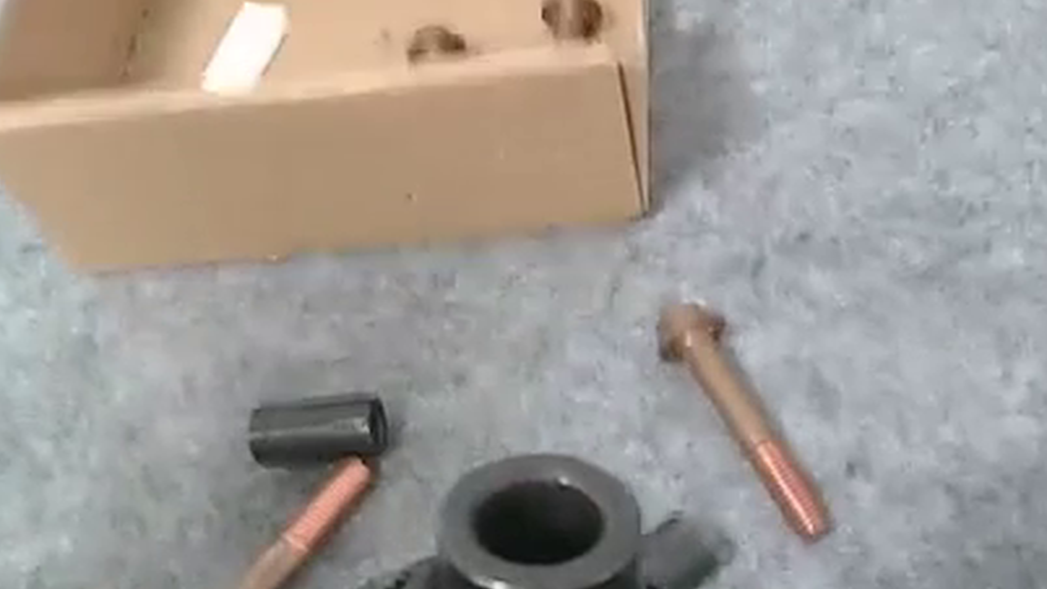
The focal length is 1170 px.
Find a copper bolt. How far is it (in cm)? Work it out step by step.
Location: (691, 332)
Endpoints: (668, 305), (830, 520)
Apparent span = √((830 − 668)² + (520 − 305)²) = 269 px
Real span ≈ 7.4 cm
Distance from the camera = focal length × real span ÷ apparent span = 1170 × 7.4 ÷ 269 = 32.2 cm
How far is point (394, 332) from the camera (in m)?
0.353
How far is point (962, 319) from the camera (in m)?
0.329
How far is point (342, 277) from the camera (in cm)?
36.8
